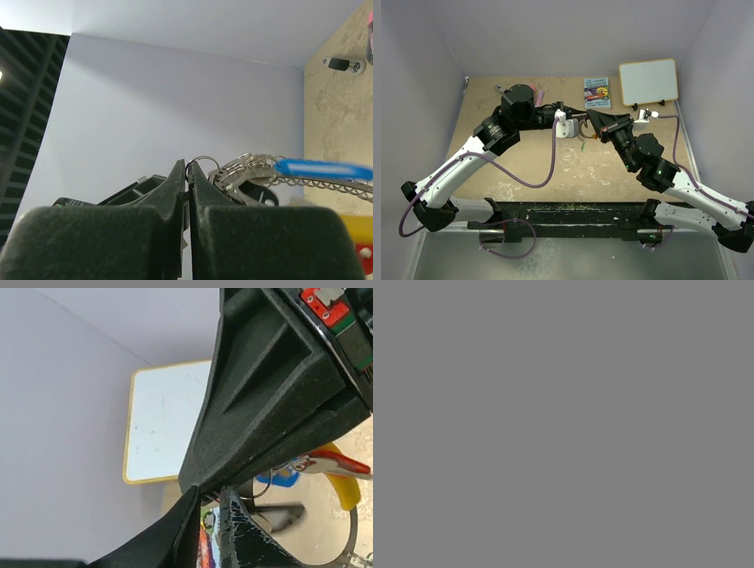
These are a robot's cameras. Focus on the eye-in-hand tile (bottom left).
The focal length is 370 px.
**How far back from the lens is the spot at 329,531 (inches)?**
20.6 inches from the camera.

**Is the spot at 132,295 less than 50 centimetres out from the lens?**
no

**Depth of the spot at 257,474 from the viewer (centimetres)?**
Roughly 15.2 centimetres from the viewpoint.

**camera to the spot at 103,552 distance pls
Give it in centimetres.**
Around 72.8 centimetres.

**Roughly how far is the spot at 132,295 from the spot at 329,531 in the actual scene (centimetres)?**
Roughly 59.4 centimetres.

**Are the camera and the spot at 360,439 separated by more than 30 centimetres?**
yes

